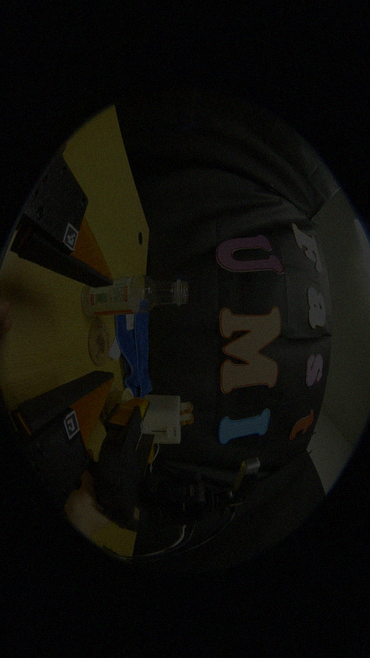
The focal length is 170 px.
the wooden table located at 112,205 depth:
322 millimetres
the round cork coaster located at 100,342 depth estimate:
323 millimetres
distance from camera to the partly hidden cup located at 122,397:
299 millimetres
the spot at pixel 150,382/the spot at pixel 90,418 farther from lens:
The spot at pixel 150,382
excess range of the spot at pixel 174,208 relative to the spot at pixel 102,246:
367 millimetres
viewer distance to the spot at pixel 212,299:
690 millimetres
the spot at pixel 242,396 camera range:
668 millimetres
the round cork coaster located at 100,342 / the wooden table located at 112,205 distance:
369 millimetres
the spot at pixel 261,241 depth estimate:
641 millimetres
